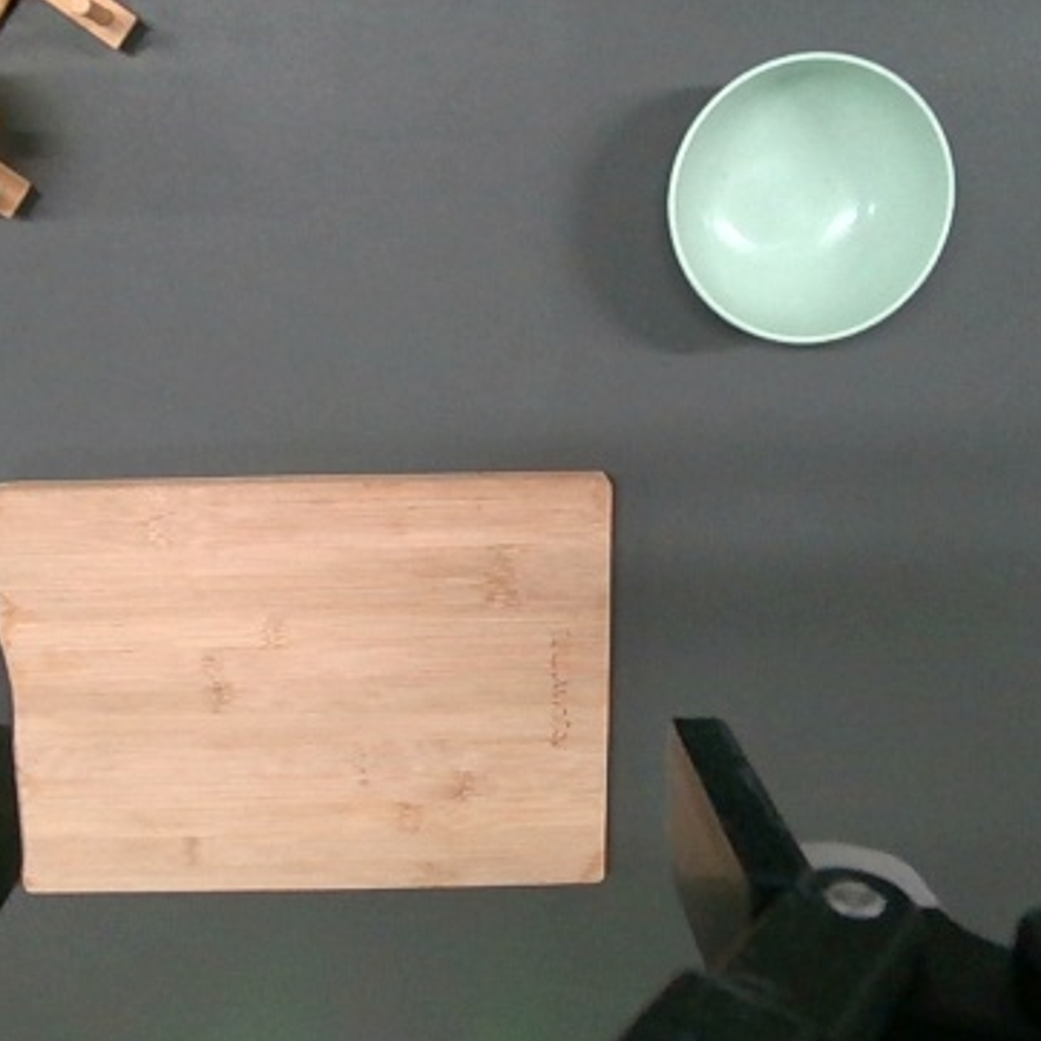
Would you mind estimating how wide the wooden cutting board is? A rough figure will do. approximately 13 inches
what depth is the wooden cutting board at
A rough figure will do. approximately 24 inches
